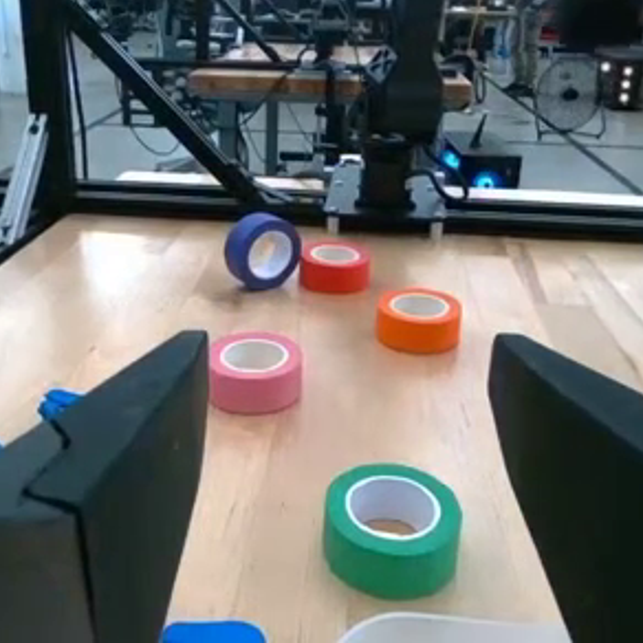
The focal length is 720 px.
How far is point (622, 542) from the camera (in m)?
0.071
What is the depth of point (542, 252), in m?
0.705
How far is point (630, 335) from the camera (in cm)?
54.1
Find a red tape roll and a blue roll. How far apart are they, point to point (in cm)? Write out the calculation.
Red tape roll: at (335, 267), depth: about 59.5 cm
Blue roll: at (263, 271), depth: about 59.7 cm
Difference in the image plane: about 6.0 cm
Depth difference = 59.7 - 59.5 = 0.2 cm
Total distance = sqrt(difference in the image plane^2 + depth difference^2) = sqrt(6.0^2 + 0.2^2) = 6.0 cm
